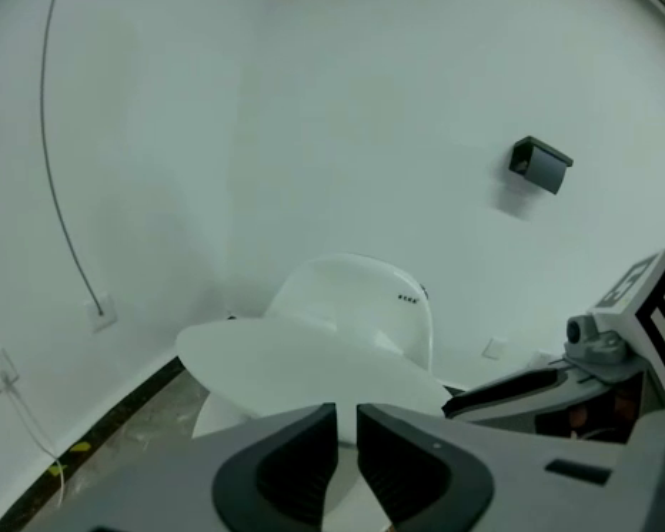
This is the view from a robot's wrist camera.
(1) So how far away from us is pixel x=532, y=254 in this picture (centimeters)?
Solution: 61.1 cm
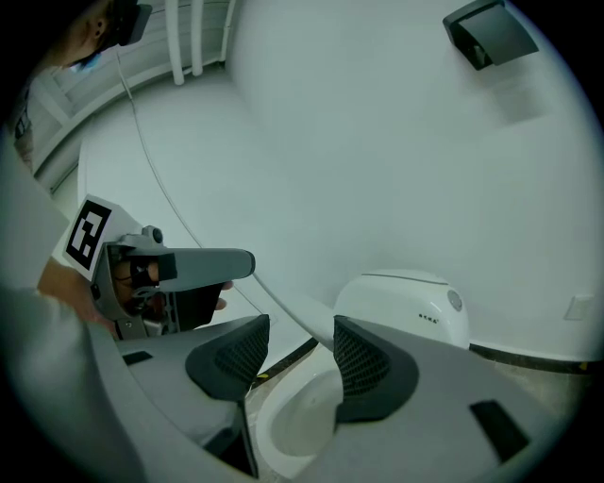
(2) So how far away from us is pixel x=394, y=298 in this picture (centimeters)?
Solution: 29.6 cm
